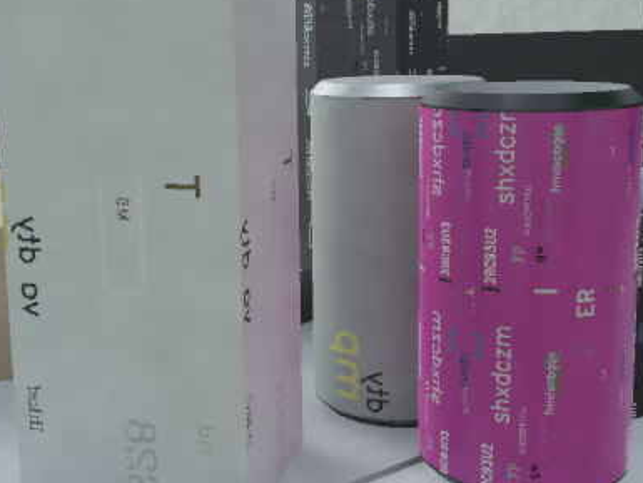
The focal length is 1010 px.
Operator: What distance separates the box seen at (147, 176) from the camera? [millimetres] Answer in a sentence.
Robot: The box seen at (147, 176) has a depth from the camera of 274 mm.
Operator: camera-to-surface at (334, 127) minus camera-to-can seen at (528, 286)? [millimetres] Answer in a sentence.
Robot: From the viewpoint, the surface at (334, 127) is farther than the can seen at (528, 286) by approximately 58 mm.
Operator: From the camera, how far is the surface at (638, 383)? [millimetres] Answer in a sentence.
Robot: Measured from the camera, the surface at (638, 383) is 371 mm away.
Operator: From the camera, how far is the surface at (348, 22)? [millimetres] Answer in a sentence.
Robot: The z-distance from the camera to the surface at (348, 22) is 570 mm.
